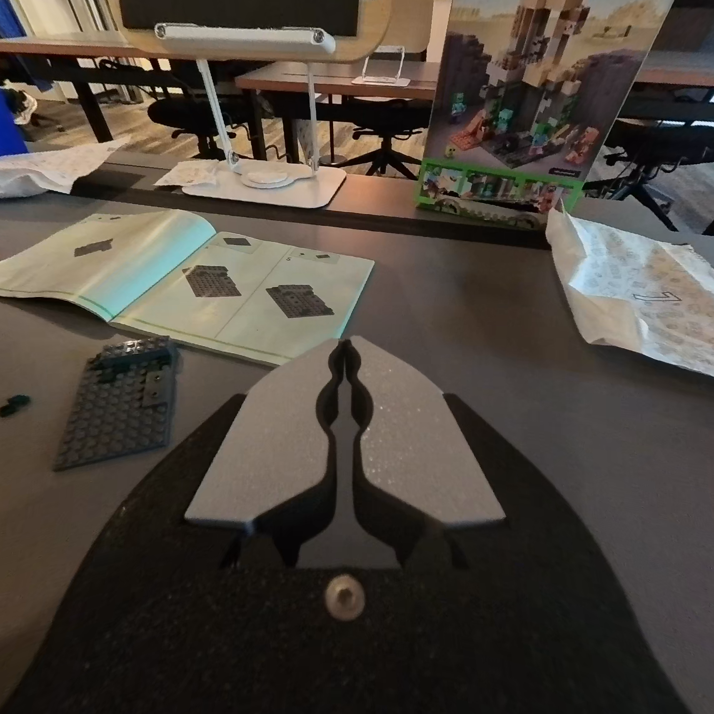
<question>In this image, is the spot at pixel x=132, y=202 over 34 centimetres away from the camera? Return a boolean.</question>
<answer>True</answer>
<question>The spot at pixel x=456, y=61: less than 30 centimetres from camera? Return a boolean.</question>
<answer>False</answer>
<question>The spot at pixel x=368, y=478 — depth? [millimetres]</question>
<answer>Around 71 millimetres</answer>
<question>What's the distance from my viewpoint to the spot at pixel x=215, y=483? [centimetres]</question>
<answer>Around 6.9 centimetres</answer>
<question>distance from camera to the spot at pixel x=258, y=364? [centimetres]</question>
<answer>Around 26.6 centimetres</answer>
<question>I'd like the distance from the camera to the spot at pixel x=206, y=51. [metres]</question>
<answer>Around 0.406 metres</answer>
